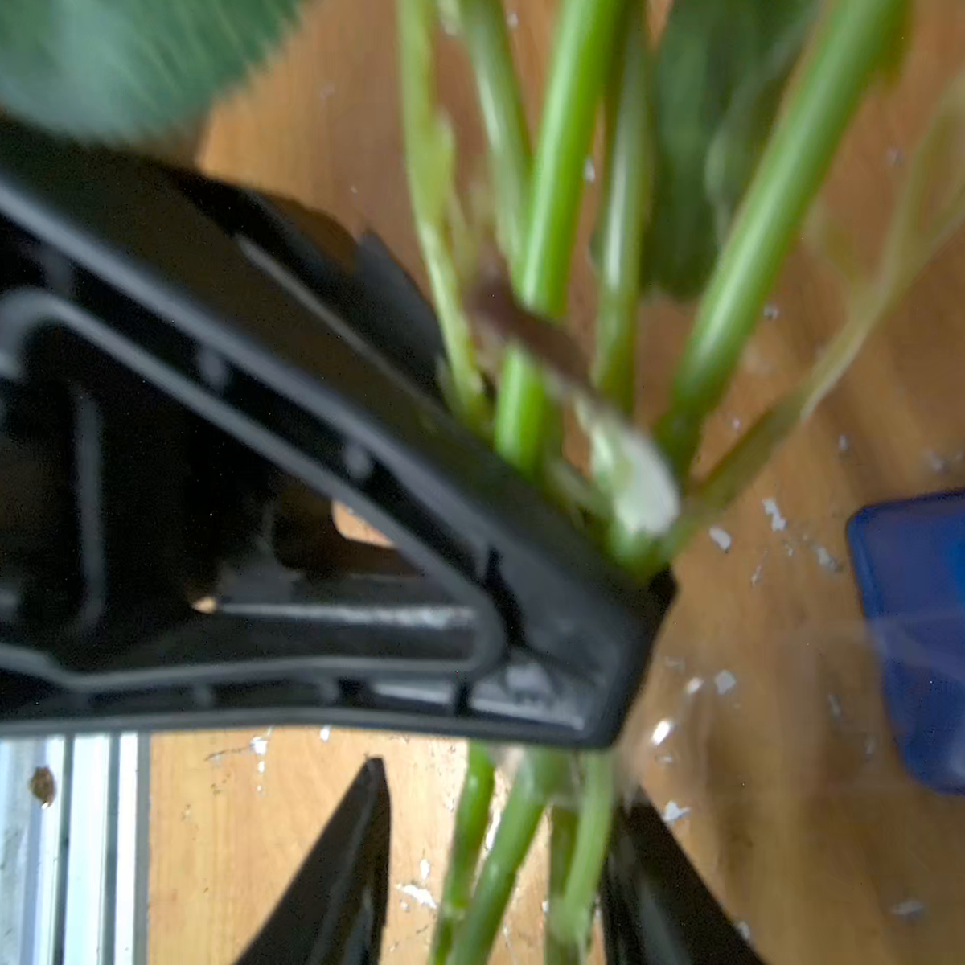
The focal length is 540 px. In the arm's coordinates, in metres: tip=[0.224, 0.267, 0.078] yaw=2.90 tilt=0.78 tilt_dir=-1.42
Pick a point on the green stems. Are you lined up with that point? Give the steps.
Green stems: pixel (556, 251)
Going straight down, the gripper lands at: (477, 786)
Offset right in the image ≈ 0.028 m
Offset up in the image ≈ 0.058 m
Image right, in the arm's axes = (cos(yaw), sin(yaw)) = (cos(2.90), sin(2.90)) = (-0.971, 0.239)
Image up, in the arm's axes = (-sin(yaw), cos(yaw)) = (-0.239, -0.971)
Move = offset right × image right + offset up × image up = 0.028 × (-0.971, 0.239) + 0.058 × (-0.239, -0.971) = (-0.041, -0.050) m
Goal = tip + move = (0.224, 0.267) + (-0.041, -0.050) = (0.183, 0.217) m
Distance to move = √((-0.041)² + (-0.050)²) = 0.065 m
Lined up (within 0.02 m)? 0.065 ≥ 0.02, so no
